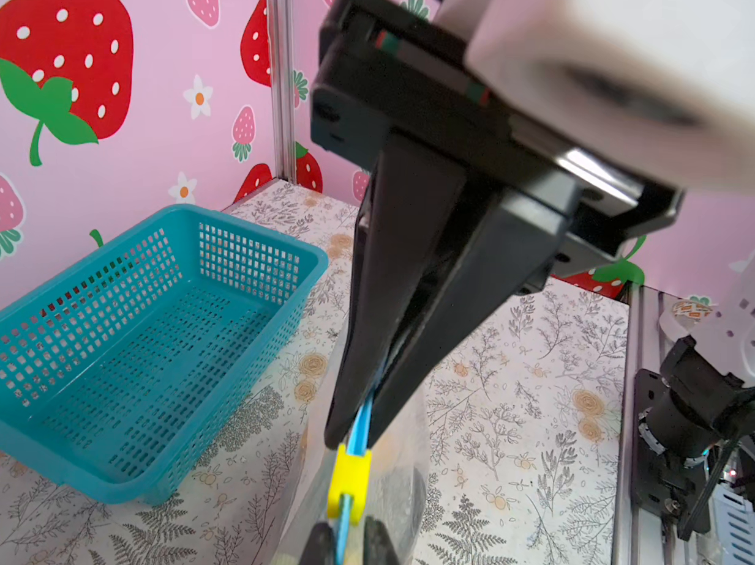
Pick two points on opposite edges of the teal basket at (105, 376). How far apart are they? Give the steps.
Physical size ~ 36.2 cm
Opposite edges: (22, 463), (213, 211)
Apparent size = sqrt((213 - 22)**2 + (463 - 211)**2) = 316 px
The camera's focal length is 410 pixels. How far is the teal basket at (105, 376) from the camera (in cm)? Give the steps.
Distance = focal length * physical size / apparent size = 410 * 36.2 / 316 = 47.0 cm
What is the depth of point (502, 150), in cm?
9.8
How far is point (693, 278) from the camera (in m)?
0.666
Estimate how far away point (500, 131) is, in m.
0.099
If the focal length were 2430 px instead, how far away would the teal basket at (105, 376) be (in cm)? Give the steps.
Distance = focal length * physical size / apparent size = 2430 * 36.2 / 316 = 278.4 cm
